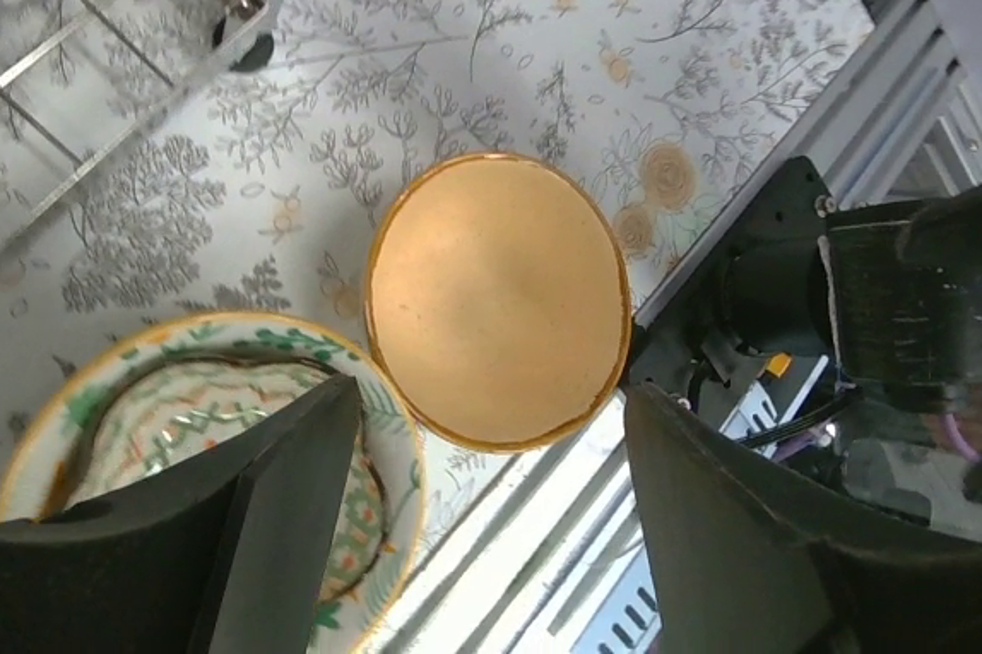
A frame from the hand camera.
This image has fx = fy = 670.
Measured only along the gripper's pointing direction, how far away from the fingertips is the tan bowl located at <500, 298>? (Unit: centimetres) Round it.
9 centimetres
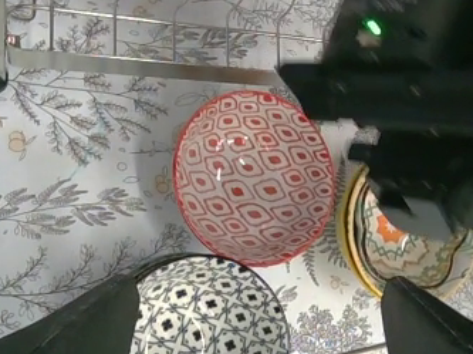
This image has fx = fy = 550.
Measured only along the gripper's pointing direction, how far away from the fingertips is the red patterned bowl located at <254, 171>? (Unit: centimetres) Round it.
21 centimetres
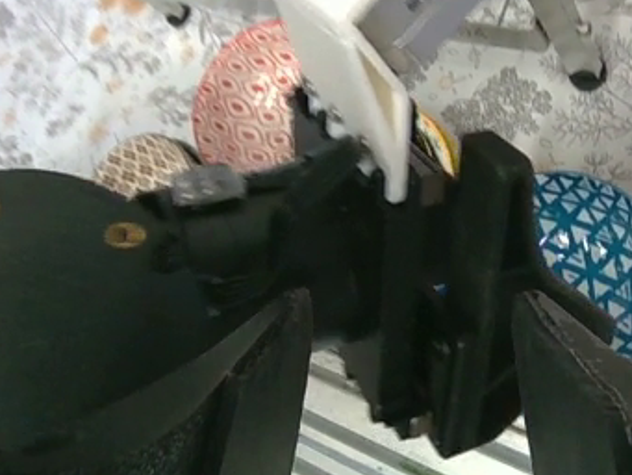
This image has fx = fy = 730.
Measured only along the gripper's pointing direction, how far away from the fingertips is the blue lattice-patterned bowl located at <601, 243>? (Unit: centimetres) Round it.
11 centimetres
